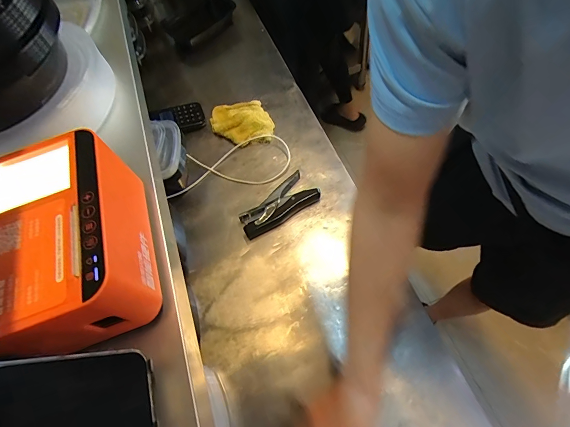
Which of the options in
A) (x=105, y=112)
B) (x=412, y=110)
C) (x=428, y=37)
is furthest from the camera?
(x=105, y=112)

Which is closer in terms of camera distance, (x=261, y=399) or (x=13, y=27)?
(x=13, y=27)

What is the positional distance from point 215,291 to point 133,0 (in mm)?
562

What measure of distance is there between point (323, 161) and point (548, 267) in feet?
1.759

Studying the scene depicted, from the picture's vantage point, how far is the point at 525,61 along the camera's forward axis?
0.206 metres

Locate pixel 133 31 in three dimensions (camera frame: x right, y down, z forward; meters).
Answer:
(-0.304, -0.365, 0.667)

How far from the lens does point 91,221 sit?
0.256 metres

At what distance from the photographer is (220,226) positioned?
0.659 metres

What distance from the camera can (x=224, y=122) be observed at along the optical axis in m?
0.736

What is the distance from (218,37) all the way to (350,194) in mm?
505

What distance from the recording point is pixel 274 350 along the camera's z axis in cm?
53.2

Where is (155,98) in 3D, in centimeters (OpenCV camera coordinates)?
(-30.8, -27.2, 78.8)

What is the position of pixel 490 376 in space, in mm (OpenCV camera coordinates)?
(677, 537, 1097)

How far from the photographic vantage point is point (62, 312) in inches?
8.82

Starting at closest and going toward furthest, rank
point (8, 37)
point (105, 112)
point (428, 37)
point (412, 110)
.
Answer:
1. point (428, 37)
2. point (412, 110)
3. point (8, 37)
4. point (105, 112)

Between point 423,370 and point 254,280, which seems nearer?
point 423,370

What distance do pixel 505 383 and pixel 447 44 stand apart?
1.237 metres

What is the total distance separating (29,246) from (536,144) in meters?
0.427

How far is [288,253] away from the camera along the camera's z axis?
0.614 m

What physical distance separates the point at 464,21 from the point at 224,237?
529mm

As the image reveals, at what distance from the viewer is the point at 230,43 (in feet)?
2.776

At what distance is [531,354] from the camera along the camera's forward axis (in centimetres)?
107.1

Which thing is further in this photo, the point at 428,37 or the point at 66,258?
the point at 66,258
